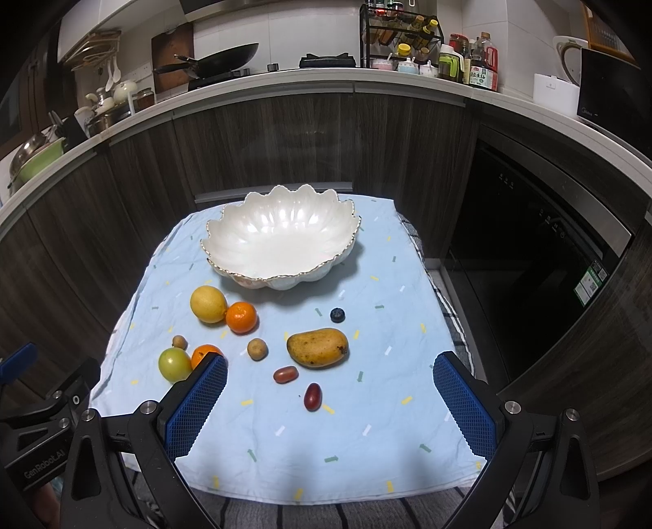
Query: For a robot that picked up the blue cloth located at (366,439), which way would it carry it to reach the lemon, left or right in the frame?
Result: Left
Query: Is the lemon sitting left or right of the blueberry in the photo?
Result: Left
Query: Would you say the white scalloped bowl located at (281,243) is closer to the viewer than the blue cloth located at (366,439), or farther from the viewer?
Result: Farther
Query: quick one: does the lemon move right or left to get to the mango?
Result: Right
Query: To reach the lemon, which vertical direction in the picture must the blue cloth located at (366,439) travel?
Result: Up
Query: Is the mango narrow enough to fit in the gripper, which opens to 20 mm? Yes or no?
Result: No
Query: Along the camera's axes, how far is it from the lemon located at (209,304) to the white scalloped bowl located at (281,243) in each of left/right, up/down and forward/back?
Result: 78 mm to the right, 106 mm up, 152 mm forward
